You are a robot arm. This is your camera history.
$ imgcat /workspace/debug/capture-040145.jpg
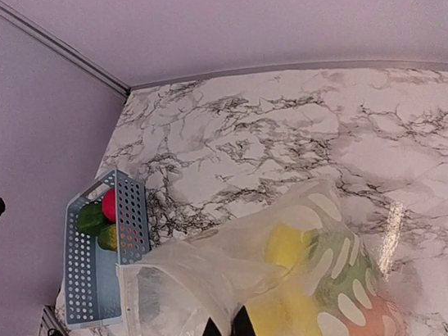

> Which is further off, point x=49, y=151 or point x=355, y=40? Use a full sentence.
Between point x=49, y=151 and point x=355, y=40, the object deeper in the scene is point x=49, y=151.
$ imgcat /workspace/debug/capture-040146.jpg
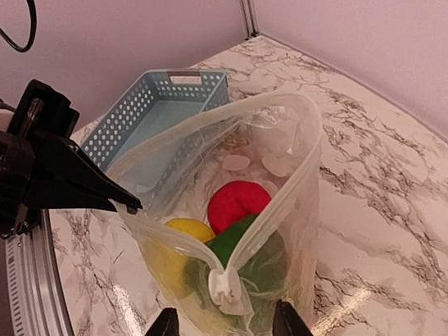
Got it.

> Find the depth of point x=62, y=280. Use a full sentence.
Relative to the camera, point x=62, y=280 sits at a depth of 39.9 cm.
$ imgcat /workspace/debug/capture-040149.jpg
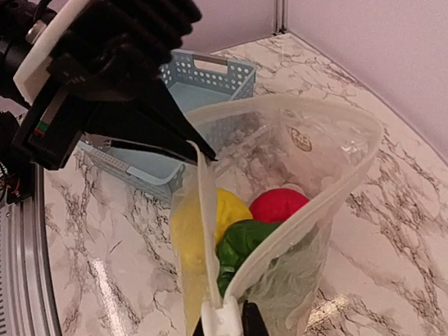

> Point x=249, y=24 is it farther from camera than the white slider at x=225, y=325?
yes
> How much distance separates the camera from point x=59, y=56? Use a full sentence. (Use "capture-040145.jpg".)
Along the camera's viewing axis, point x=59, y=56 is 67.6 cm out.
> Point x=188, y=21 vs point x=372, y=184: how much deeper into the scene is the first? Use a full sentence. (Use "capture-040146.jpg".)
Relative to the camera, point x=188, y=21 is deeper than point x=372, y=184 by 33.1 cm.
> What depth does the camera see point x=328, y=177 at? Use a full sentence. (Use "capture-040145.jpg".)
The camera sees point x=328, y=177 at a depth of 36.7 cm.
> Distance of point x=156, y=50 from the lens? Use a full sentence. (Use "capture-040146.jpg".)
The distance from the camera to point x=156, y=50 is 73.2 cm.
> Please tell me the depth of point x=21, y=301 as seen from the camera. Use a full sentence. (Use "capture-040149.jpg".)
Along the camera's viewing axis, point x=21, y=301 is 33.0 cm out.
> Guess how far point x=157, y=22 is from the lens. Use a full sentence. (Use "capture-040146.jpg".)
Point x=157, y=22 is at a depth of 68.7 cm.
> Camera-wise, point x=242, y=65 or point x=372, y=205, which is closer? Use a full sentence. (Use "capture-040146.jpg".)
Comparing how far point x=242, y=65 and point x=372, y=205 are from the camera, the nearer is point x=372, y=205.
